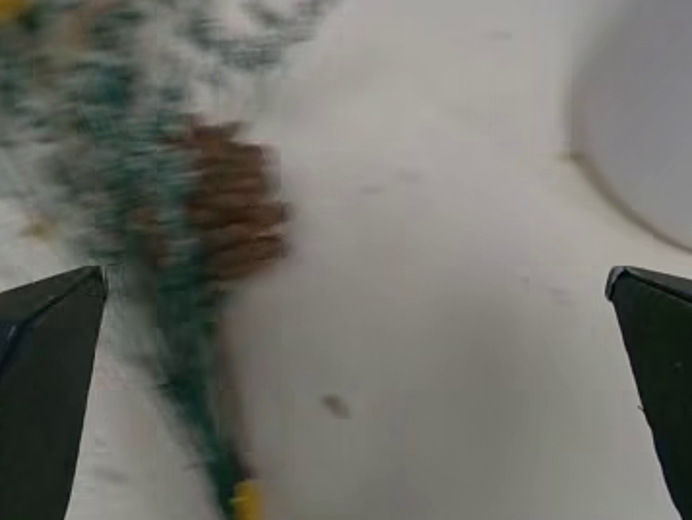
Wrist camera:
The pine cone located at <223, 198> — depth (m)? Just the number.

0.192

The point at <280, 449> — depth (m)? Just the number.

0.169

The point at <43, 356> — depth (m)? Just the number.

0.078

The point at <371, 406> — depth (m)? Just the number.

0.179

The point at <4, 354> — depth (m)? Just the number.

0.070

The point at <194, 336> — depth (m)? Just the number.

0.175

